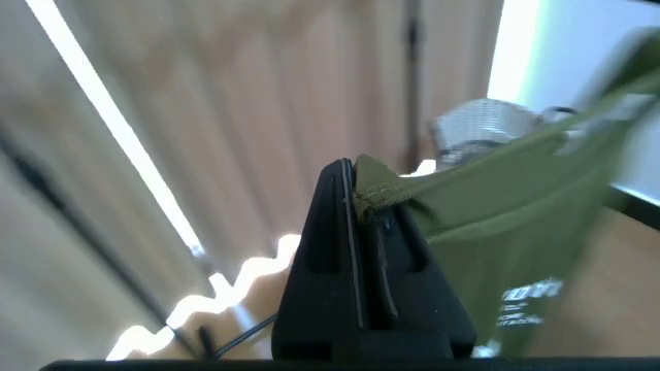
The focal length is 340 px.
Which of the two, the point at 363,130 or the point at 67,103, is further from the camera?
the point at 363,130

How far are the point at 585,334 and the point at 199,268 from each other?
3.826 feet

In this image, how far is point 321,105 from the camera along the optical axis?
1043 mm

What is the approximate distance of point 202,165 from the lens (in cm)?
93.4

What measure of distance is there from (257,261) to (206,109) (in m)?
0.609

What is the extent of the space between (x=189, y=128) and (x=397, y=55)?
2.261 ft

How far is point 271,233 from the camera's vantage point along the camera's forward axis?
1.187 metres

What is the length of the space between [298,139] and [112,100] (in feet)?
1.651

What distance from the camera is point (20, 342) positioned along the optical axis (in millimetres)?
935

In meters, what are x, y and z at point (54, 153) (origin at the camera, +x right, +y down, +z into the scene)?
(-0.605, -0.069, 0.740)

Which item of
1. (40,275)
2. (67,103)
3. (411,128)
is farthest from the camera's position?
(411,128)

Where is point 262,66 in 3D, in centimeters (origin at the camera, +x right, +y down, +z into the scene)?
(-16.7, -30.5, 86.9)

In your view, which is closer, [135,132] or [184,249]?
[135,132]

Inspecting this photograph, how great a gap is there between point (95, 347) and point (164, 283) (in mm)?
286

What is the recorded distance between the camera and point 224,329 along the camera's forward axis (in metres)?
1.119

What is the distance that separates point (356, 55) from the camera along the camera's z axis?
1.018 metres

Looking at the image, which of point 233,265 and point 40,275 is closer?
point 40,275

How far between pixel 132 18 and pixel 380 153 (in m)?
0.881

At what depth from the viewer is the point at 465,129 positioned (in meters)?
1.155

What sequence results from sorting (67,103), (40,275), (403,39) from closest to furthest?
1. (67,103)
2. (40,275)
3. (403,39)

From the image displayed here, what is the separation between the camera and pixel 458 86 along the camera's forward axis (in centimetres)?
134.2

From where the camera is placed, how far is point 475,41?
4.168 feet

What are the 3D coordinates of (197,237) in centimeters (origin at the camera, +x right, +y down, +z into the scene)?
(-39.7, 16.2, 102.8)
